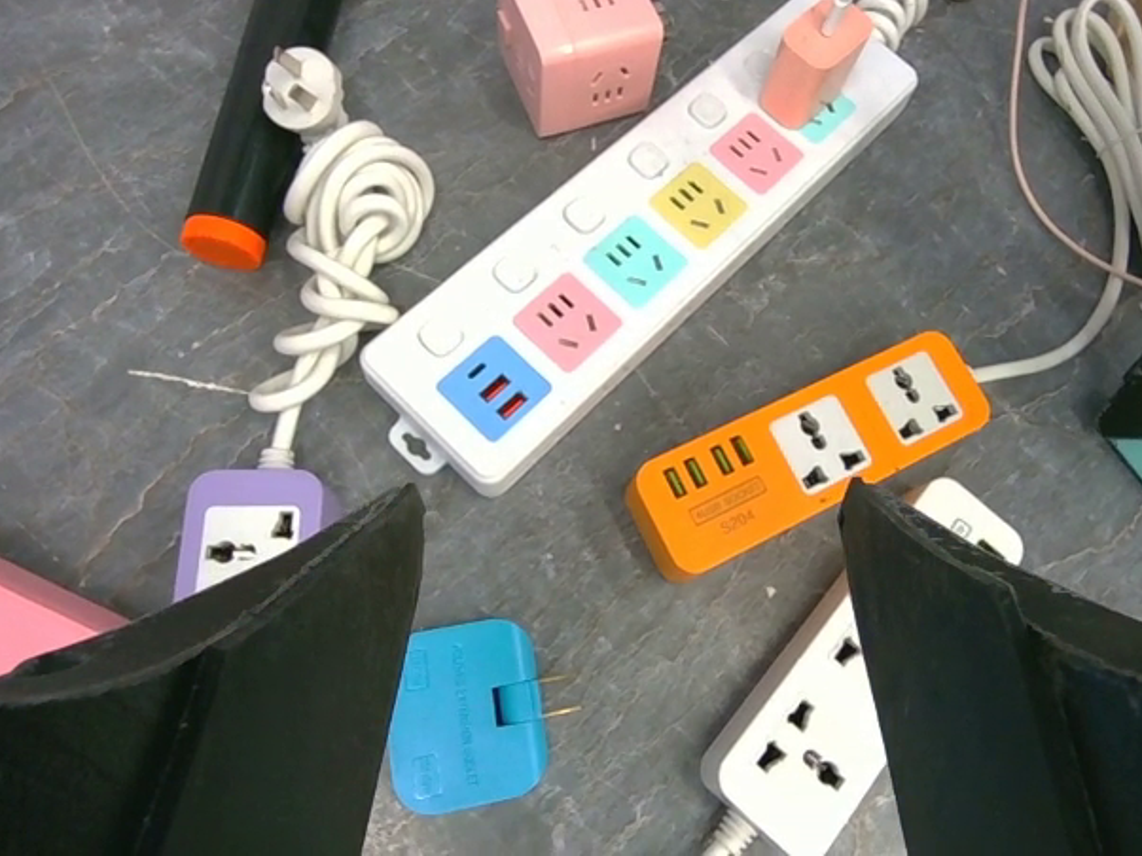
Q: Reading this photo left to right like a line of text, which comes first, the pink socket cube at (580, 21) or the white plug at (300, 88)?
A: the white plug
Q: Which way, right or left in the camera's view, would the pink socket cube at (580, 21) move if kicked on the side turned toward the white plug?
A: right
